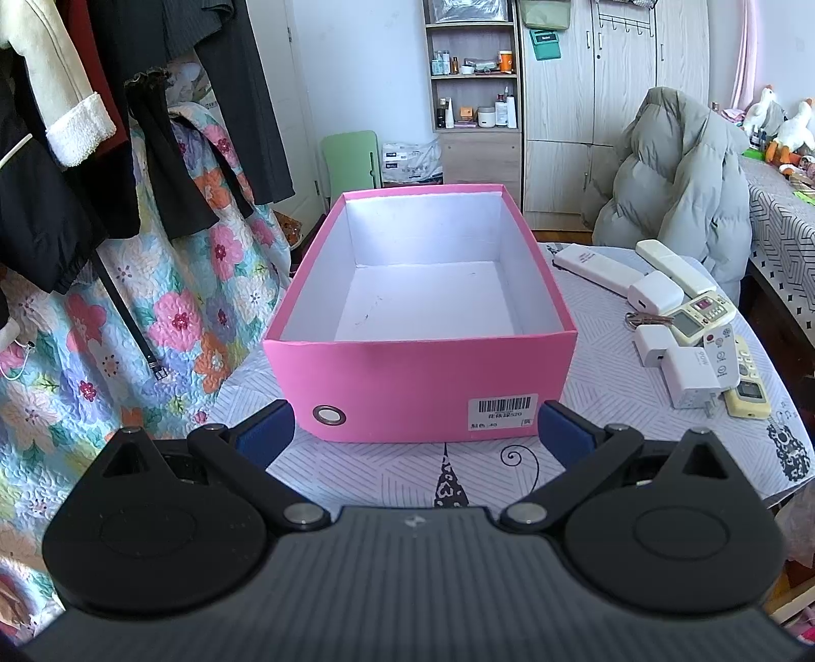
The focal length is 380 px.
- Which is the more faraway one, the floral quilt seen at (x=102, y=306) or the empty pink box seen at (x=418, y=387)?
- the floral quilt
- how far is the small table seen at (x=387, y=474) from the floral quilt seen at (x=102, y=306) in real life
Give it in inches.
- 29.8 inches
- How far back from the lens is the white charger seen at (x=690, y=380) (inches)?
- 10.6 inches
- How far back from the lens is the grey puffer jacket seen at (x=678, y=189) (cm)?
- 72.6 centimeters
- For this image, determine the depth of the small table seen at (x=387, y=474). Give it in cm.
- 26.9 centimeters
